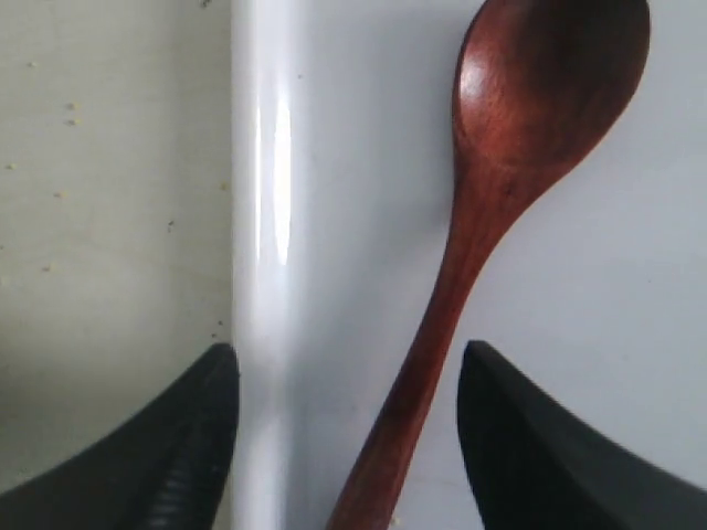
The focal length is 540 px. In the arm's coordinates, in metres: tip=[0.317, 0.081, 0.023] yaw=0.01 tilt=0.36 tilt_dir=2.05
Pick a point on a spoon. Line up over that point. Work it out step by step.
Spoon: at (550, 69)
Spot straight below the gripper: (368, 352)
Error right in the image ≈ 0.044 m
Error up in the image ≈ 0.077 m
Image right, in the arm's axes = (cos(yaw), sin(yaw)) = (cos(0.01), sin(0.01)) = (1.000, 0.010)
Image up, in the arm's axes = (-sin(yaw), cos(yaw)) = (-0.010, 1.000)
Move = error right · image right + error up · image up = 0.044 · (1.000, 0.010) + 0.077 · (-0.010, 1.000) = (0.043, 0.077) m
Goal = tip + move = (0.317, 0.081) + (0.043, 0.077) = (0.360, 0.158) m
Length of the move = √(0.043² + 0.077²) = 0.088 m
Lined up to begin with (within 0.02 m)? 0.088 ≥ 0.02, so no
